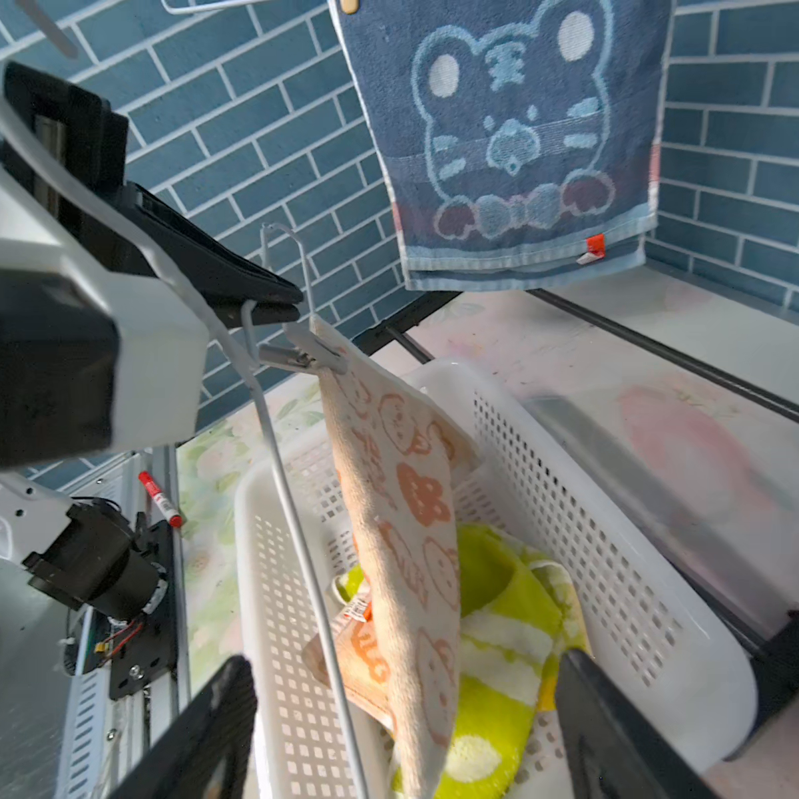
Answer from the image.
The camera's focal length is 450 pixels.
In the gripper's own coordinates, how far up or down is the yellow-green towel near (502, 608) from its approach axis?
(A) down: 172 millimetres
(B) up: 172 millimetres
A
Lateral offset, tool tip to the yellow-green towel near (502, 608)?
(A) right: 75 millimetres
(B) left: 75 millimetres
A
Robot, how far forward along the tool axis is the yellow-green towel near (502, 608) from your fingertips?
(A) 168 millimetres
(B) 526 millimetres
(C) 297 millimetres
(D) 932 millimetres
A
